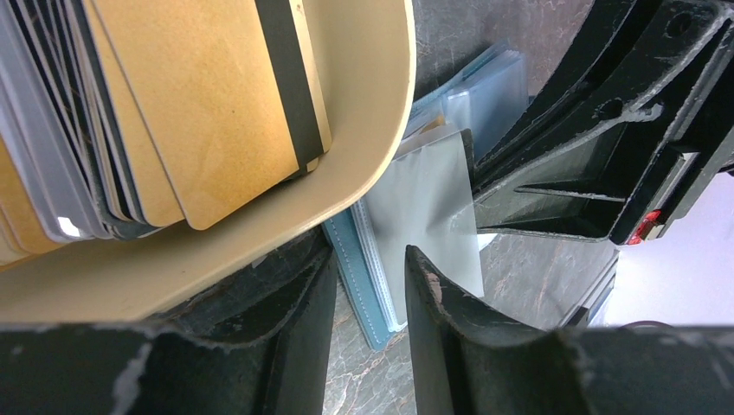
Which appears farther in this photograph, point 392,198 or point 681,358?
point 392,198

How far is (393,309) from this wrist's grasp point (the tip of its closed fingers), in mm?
40

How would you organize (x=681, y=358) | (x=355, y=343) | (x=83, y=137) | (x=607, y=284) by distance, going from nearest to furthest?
(x=681, y=358) < (x=83, y=137) < (x=355, y=343) < (x=607, y=284)

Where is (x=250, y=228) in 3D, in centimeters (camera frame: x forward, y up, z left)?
(8.5, -0.5, 2.8)

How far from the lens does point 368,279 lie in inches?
6.49

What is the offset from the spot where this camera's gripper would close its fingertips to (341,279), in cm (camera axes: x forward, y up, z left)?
(1.1, -1.2, 1.2)

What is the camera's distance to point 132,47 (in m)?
0.063

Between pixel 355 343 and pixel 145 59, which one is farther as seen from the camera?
pixel 355 343

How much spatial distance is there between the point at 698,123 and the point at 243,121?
0.170 meters

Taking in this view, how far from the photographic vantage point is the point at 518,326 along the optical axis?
2.95 inches

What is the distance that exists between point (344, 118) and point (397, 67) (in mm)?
23

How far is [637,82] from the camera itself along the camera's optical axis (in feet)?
0.450

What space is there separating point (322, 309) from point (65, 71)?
7.9 cm

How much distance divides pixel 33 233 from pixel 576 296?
0.536 meters

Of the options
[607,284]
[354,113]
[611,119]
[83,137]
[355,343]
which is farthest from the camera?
[607,284]

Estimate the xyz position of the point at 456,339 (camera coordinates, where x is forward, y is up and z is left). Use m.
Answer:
(0.062, -0.022, -0.014)

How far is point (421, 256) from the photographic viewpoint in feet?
0.434

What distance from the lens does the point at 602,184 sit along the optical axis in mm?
170

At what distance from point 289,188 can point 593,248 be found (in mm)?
514

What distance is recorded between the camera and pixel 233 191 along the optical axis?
0.273 ft

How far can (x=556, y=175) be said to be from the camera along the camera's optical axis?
0.539 ft

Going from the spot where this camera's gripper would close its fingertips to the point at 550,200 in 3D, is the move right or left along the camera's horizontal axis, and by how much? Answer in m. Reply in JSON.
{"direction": "right", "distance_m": 0.084}

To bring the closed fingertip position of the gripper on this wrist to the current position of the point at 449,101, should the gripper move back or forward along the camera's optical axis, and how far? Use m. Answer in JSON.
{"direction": "forward", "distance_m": 0.020}

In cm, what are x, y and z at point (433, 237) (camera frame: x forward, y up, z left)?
(16.4, -1.3, -2.6)

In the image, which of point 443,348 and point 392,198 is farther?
point 392,198

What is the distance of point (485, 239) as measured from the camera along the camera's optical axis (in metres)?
0.249
